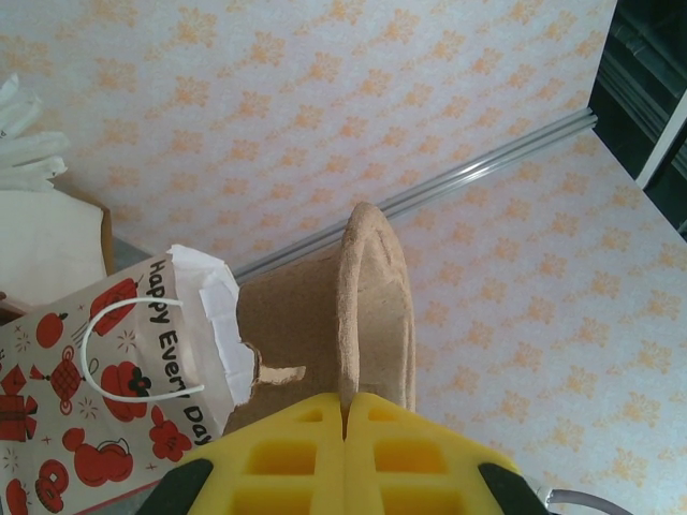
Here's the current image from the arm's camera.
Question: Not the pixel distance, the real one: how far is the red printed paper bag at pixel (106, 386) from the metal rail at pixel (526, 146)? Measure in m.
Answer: 0.890m

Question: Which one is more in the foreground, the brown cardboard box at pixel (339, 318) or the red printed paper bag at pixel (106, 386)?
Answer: the brown cardboard box

